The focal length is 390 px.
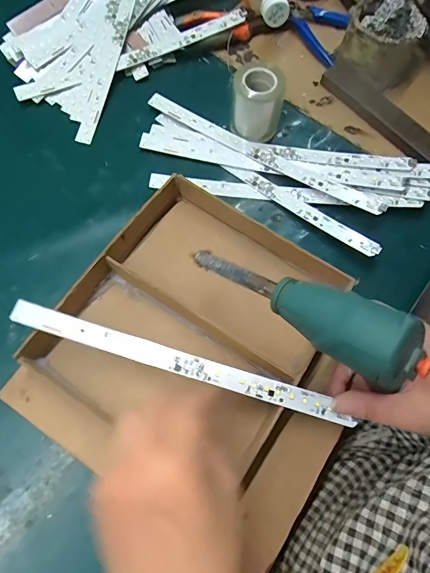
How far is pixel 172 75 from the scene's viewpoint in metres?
0.476

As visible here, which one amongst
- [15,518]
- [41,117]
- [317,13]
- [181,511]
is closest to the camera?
[181,511]

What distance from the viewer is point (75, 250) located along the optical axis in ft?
1.285

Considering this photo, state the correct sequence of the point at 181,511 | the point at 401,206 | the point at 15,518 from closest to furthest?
the point at 181,511, the point at 15,518, the point at 401,206

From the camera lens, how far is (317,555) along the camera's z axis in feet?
1.060

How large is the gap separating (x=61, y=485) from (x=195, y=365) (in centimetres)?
14.4

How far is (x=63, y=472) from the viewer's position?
31.9 cm

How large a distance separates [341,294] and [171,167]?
0.258 metres

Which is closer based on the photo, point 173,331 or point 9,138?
point 173,331

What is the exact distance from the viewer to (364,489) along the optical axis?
348mm

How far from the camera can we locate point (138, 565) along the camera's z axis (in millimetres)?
189

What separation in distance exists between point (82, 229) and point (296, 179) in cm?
22.8

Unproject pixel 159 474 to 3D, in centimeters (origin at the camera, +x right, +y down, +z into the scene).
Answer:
(-2.6, 9.0, 18.8)

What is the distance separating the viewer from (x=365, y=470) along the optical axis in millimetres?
365

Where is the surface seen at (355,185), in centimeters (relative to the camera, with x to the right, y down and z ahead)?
(14.7, -10.6, 41.0)

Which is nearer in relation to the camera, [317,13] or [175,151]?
[175,151]

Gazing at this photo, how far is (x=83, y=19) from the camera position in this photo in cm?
47.4

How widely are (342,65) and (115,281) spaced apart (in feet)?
1.197

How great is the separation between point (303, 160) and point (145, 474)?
352 millimetres

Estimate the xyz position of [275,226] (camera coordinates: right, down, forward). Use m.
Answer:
(0.063, -0.062, 0.408)

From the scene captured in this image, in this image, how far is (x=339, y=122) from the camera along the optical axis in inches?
17.79

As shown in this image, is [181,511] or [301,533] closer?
[181,511]
